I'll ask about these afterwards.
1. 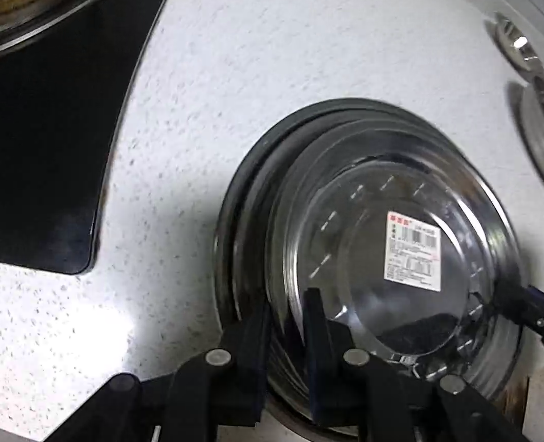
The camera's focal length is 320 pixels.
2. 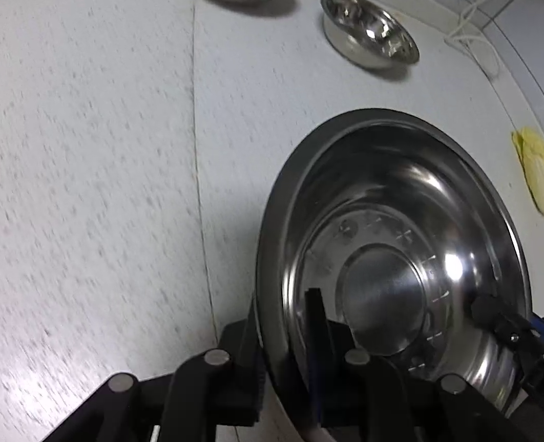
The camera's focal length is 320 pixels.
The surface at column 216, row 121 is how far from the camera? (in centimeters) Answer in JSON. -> {"result_cm": 22.0}
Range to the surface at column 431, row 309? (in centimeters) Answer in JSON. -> {"result_cm": 16.5}
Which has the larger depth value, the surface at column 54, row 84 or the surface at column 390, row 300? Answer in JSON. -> {"result": "surface at column 54, row 84"}
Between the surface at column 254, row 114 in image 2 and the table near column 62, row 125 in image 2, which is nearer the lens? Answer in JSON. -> {"result": "table near column 62, row 125 in image 2"}
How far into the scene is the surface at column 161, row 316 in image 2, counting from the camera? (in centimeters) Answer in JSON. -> {"result_cm": 16.5}
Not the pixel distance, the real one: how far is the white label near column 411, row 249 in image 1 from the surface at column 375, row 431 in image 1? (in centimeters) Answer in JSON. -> {"result_cm": 12.3}
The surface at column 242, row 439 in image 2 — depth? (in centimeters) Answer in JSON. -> {"result_cm": 15.3}
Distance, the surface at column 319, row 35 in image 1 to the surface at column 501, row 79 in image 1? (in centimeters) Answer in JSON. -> {"result_cm": 28.4}
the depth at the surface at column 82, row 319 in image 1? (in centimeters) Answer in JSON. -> {"result_cm": 13.3}
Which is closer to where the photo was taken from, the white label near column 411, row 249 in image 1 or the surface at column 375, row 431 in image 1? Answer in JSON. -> {"result": "surface at column 375, row 431 in image 1"}
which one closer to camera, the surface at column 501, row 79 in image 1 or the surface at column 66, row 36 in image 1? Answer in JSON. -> {"result": "surface at column 66, row 36 in image 1"}
